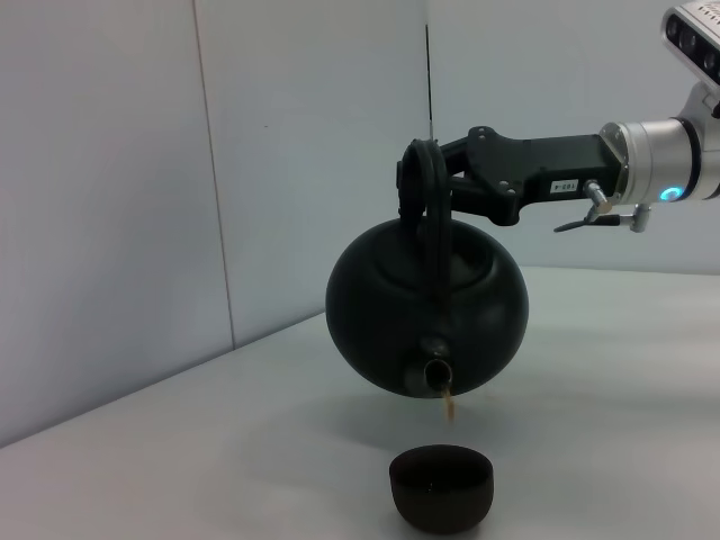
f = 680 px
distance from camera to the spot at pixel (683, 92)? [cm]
Looks like 76.5 centimetres.
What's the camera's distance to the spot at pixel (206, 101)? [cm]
It's roughly 62.3 centimetres from the lens.
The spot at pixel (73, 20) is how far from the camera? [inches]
It's about 20.4 inches away.
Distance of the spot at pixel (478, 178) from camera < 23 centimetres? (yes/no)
No.
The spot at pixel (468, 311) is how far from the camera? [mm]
383 millimetres from the camera.
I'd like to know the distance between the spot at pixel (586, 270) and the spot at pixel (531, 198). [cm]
I get 47.4 centimetres.
